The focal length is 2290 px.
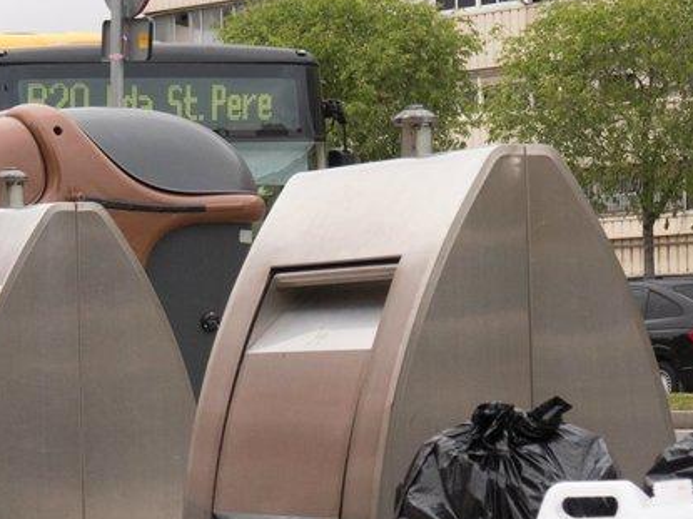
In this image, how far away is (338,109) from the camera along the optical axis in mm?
17231

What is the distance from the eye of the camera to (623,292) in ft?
21.7

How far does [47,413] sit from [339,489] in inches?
89.4

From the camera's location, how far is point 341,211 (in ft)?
21.8

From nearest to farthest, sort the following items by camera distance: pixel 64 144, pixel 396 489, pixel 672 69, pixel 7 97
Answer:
1. pixel 396 489
2. pixel 64 144
3. pixel 7 97
4. pixel 672 69

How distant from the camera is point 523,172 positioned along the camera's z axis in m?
6.42

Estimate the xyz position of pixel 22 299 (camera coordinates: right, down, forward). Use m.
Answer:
(-1.16, 0.14, 8.17)

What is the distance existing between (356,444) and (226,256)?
531 cm

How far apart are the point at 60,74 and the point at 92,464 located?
785 centimetres

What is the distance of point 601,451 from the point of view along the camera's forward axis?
5.65 meters

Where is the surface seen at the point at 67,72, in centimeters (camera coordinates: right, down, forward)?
(-193, -130, 1584)

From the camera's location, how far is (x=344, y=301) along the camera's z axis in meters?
6.63

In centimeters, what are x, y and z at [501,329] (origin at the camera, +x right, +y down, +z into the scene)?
(43, 19, 635)

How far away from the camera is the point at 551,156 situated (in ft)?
21.3

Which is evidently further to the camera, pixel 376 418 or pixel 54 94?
pixel 54 94

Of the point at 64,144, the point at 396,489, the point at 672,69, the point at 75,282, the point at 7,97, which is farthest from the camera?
the point at 672,69

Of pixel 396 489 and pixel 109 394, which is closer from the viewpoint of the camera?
pixel 396 489

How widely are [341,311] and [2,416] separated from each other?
2.01m

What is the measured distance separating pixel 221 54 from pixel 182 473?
7833 millimetres

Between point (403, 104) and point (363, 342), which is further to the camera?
point (403, 104)

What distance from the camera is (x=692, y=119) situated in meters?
40.1

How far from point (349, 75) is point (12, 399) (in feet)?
119

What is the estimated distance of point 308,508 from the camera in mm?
6337
